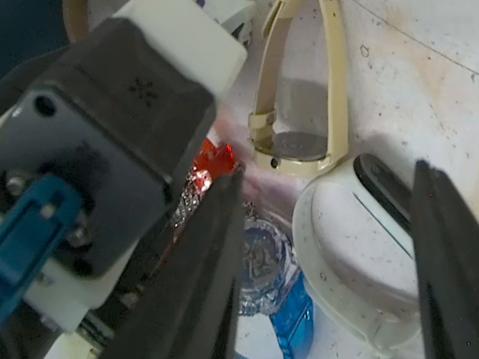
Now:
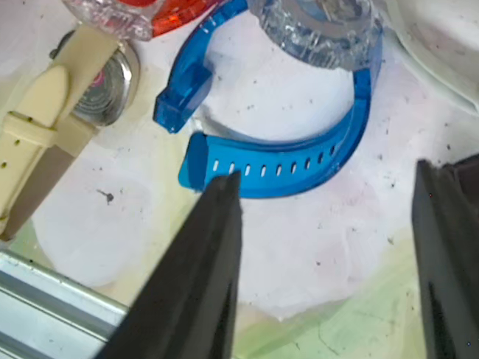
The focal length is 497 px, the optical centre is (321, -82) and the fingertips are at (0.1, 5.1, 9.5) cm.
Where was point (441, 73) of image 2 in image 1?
[342, 308]
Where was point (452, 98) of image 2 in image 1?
[349, 331]
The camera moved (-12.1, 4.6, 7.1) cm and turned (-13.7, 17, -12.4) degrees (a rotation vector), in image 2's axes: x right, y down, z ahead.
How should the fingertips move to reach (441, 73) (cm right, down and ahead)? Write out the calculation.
Same point in image 1: (342, 308)
Lens distortion: small
With the camera's turn undone = (342, 308) rotated by (13.7, -17, 12.4) degrees = (134, 139)
Parallax in x = 134 - 441 = -307 px
Pixels from centre = 134 - 321 = -187 px
Depth = (focal length × move right - pixels from centre × move ahead) / parallax = (497 × (-12.1) - (-187) × 7.1) / (-307) = (-6013.7 - (-1327.7)) / (-307) = -4686 / (-307) = 15.3 cm
Right of the camera ≈ 3.7 cm
Down from the camera ≈ 4.4 cm
Offset = (right, down, depth) - fingertips = (3.7, 4.4, 15.3) - (0.1, 5.1, 9.5) = (3.6, -0.7, 5.8) cm
If I closed now, would that point be between the fingertips? no
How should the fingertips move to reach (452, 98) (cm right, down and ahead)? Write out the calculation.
Same point in image 1: (349, 331)
Lens distortion: small
With the camera's turn undone = (349, 331) rotated by (13.7, -17, 12.4) degrees = (137, 157)
Parallax in x = 137 - 452 = -315 px
Pixels from centre = 137 - 321 = -184 px
Depth = (focal length × move right - pixels from centre × move ahead) / parallax = (497 × (-12.1) - (-184) × 7.1) / (-315) = (-6013.7 - (-1306.4)) / (-315) = -4707.3 / (-315) = 14.9 cm
Right of the camera ≈ 3.9 cm
Down from the camera ≈ 5.0 cm
Offset = (right, down, depth) - fingertips = (3.9, 5.0, 14.9) - (0.1, 5.1, 9.5) = (3.8, -0.1, 5.4) cm
If I closed now, would that point be between the fingertips? no
